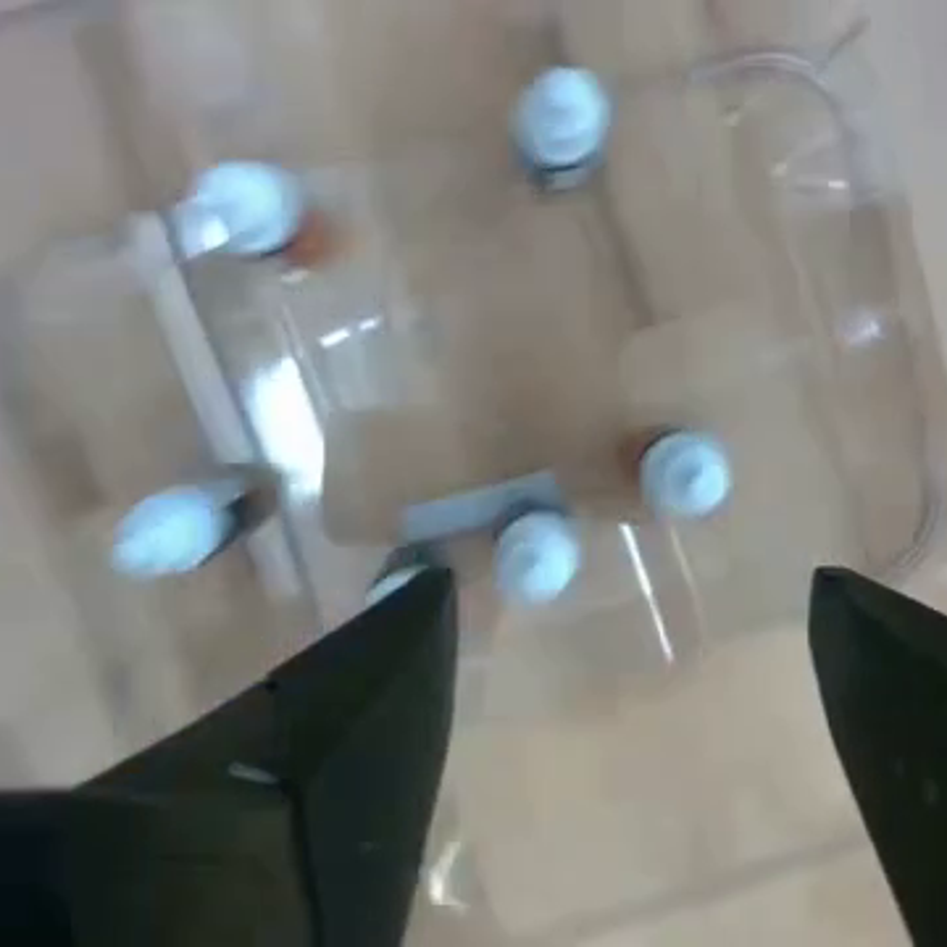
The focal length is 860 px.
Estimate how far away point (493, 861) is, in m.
0.235
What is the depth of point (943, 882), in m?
0.077
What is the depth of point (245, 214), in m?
0.172
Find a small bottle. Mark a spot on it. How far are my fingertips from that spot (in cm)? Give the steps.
Where the fingertips would meet: at (654, 613), depth ≈ 10.9 cm
Small bottle: at (685, 461), depth ≈ 18.8 cm
Ahead = object depth - fingertip depth = 18.8 - 10.9 = 7.9 cm
Right of the fingertips ≈ 1.4 cm
Down from the fingertips ≈ -2.0 cm
Distance = √(ahead² + right² + down²) = √(7.9² + 1.4² + (-2.0)²) = 8.3 cm
